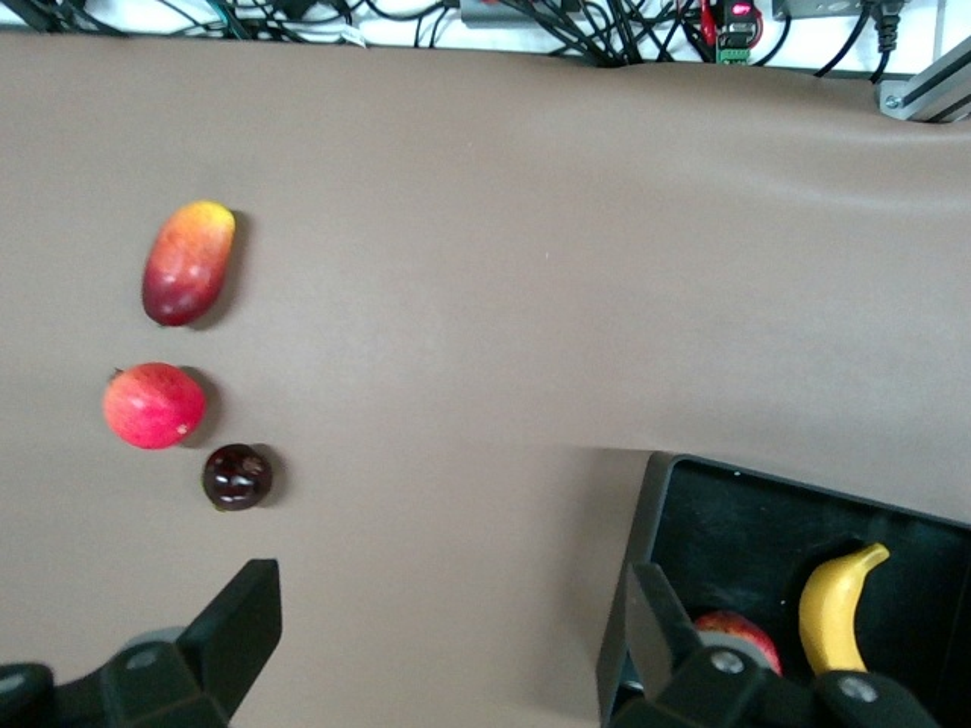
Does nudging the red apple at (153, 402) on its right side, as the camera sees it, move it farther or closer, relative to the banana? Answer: farther
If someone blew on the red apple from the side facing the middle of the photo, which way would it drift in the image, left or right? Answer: left
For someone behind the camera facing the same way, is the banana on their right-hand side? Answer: yes
